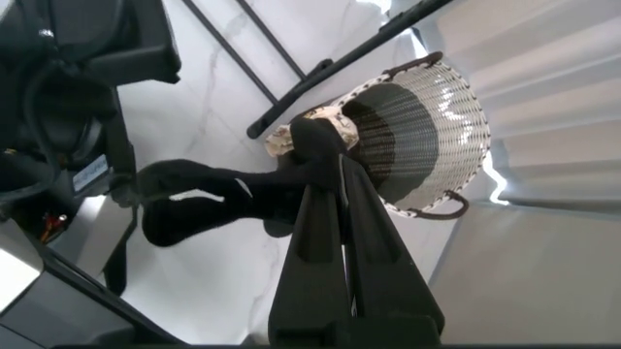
Does the spot at (263, 140) appear closer to the camera than the spot at (108, 272) in this picture? nope
How far does the camera sit from the spot at (500, 195)? 154.8 centimetres
Which is nearer to the camera, would you say: the spot at (141, 87) or the spot at (123, 222)? the spot at (123, 222)
Work out whether the spot at (506, 31) or the spot at (610, 310) is the more distant one. the spot at (506, 31)
